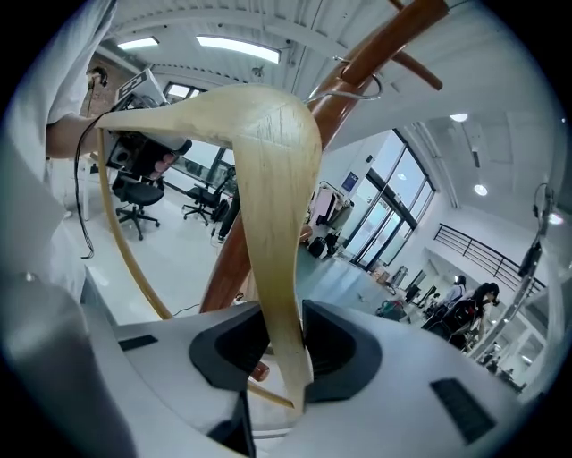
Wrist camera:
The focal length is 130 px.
**Is the surface at 278,236 further away from the camera than the surface at 349,193?**
No.

**What's the distance from my viewpoint to the surface at 245,201? (Unit: cm)**
7

**Please compute the straight-line distance between the surface at 349,193 and the surface at 323,255. (Unit: cm)**
178

**Let me know the depth of the surface at 323,255. (Unit: cm)**
356

**Give the depth of the surface at 354,229 relative to the camera. (Unit: cm)**
397

**does the camera sit more than 700cm from the surface at 395,200**
No.

**What's the z-distance of the surface at 355,223 from the camera? (Unit: cm)**
390

